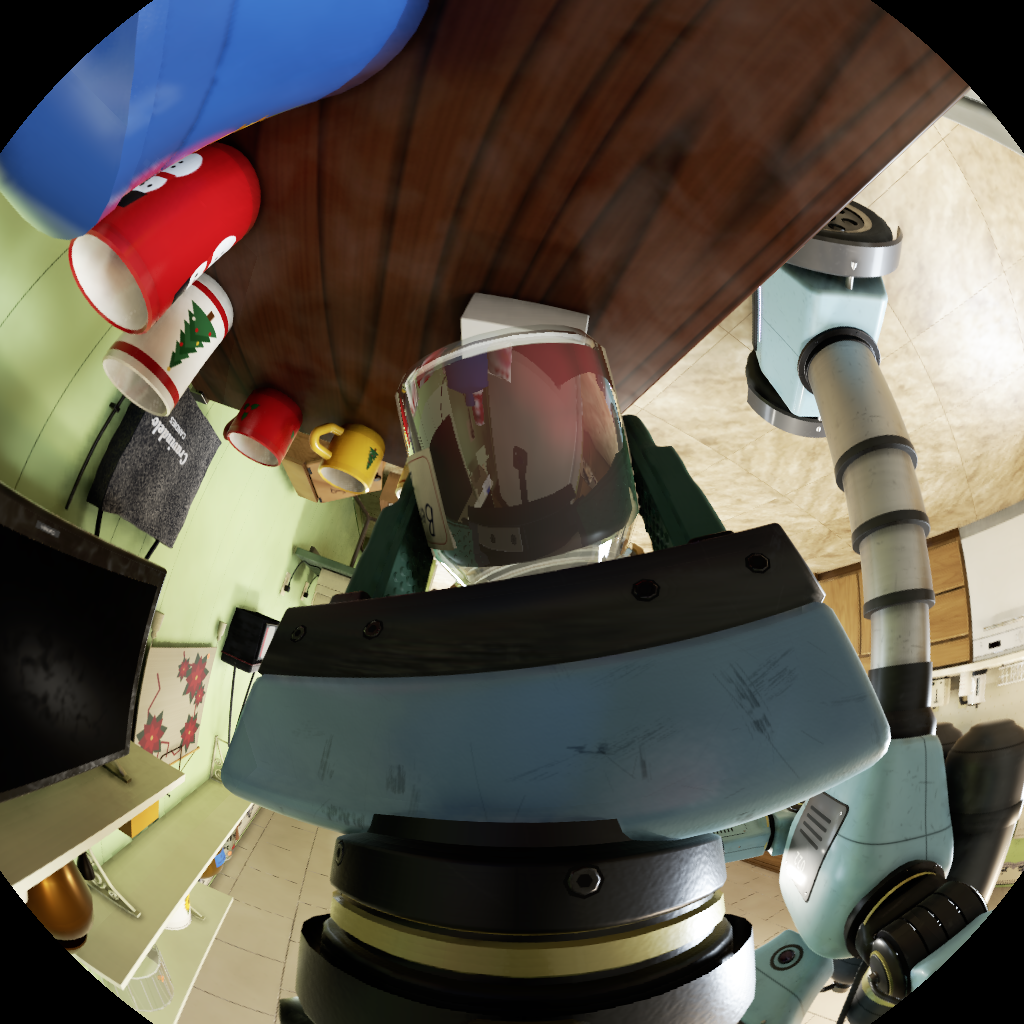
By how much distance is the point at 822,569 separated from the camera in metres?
2.15

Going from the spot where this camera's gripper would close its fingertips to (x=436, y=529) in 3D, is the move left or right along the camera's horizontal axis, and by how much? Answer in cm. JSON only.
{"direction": "left", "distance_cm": 2.8}

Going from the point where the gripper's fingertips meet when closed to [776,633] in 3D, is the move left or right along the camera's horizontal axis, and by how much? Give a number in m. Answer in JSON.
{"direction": "right", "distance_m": 0.032}

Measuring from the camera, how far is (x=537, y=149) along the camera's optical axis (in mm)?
113

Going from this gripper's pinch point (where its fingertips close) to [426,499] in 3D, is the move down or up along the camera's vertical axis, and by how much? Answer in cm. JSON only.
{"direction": "down", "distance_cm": 1.8}

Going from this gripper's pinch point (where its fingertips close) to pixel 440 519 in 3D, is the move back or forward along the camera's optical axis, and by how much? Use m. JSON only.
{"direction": "back", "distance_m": 0.044}

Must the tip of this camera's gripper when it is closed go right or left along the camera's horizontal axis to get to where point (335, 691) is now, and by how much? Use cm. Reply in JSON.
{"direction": "left", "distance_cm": 3.7}

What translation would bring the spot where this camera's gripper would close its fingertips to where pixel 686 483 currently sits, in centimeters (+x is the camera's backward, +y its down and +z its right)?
(5.6, 1.4, 4.2)

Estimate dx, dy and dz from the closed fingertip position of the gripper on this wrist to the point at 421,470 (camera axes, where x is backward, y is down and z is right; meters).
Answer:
(0.043, 0.010, -0.032)

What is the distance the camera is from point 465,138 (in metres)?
0.11

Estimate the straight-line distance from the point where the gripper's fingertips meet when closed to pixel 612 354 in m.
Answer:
0.12

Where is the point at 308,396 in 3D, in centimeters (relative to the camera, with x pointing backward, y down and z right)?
(-33.3, -11.7, -20.7)

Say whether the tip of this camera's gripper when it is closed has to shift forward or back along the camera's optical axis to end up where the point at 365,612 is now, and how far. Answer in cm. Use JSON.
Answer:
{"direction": "back", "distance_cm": 8.0}

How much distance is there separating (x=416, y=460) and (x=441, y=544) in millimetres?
26

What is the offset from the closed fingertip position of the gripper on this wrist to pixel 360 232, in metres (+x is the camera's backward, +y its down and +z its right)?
(-0.014, -0.142, -0.094)

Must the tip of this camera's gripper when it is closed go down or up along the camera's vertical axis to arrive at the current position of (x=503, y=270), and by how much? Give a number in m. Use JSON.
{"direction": "up", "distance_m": 0.114}

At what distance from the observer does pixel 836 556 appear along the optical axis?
75.54 inches

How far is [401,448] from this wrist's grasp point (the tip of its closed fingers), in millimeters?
278
